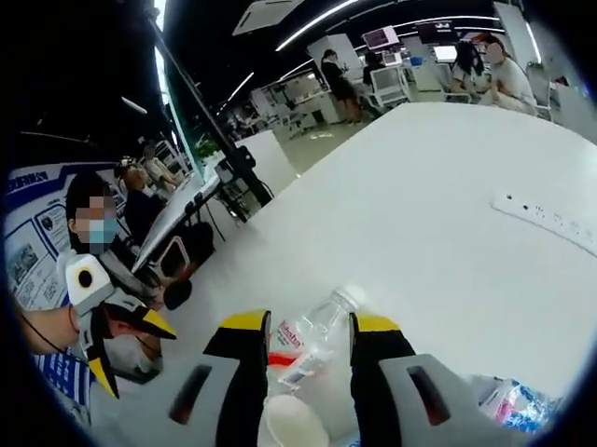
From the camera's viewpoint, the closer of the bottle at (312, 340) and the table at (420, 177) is the bottle.
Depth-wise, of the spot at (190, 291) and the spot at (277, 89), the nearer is the spot at (190, 291).
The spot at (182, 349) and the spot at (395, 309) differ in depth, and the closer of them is the spot at (395, 309).
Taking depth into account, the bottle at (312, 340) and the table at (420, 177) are 31.2 cm apart.
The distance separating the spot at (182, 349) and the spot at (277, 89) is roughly 564.7 cm.
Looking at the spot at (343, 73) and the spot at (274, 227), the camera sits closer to the spot at (274, 227).
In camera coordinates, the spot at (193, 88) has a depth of 31.3 cm.
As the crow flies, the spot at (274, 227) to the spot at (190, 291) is 24.5 cm.
